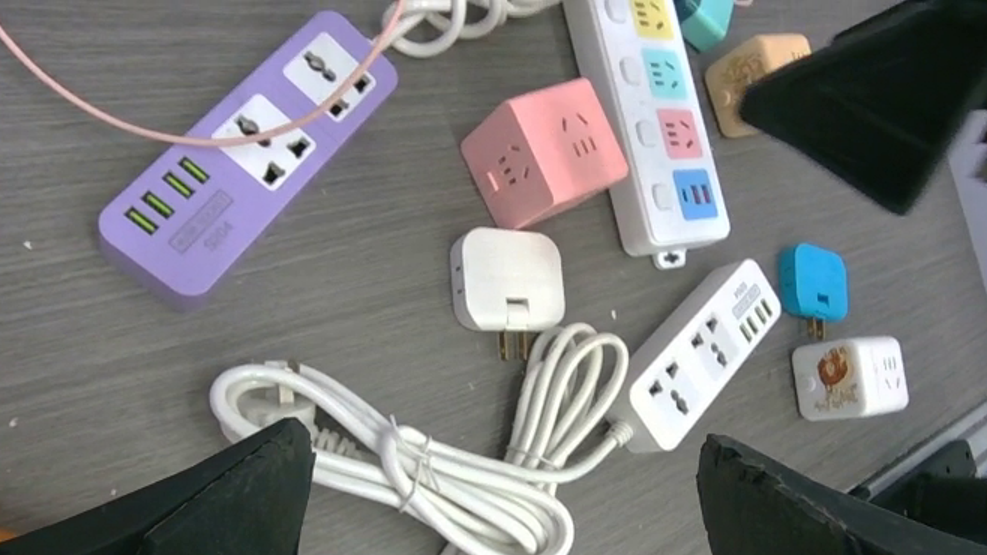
**After mirroring the image horizontally, which of the two has the smaller x coordinate, the pink cube socket or the white square adapter seen at (851, 369)?**
The white square adapter

**Should the photographer's focus distance for the white square adapter seen at (851, 369) be set farther or nearer compared with that for the purple power strip?**
Farther

**If the photo were rotated 90 degrees clockwise, would the purple power strip appear below or above the tan cube adapter seen at (771, 50)?**
Above

**Is pulling the white square adapter seen at (851, 369) to the right in the photo a way to move it away from the pink cube socket?**
Yes

**Splitting the photo down the middle, which half would be wrong to throw away if the purple power strip is needed, right or left?**
Left

**At a constant speed, which of the tan cube adapter seen at (771, 50) or the purple power strip would the camera reach sooner if heading straight for it?**
The purple power strip

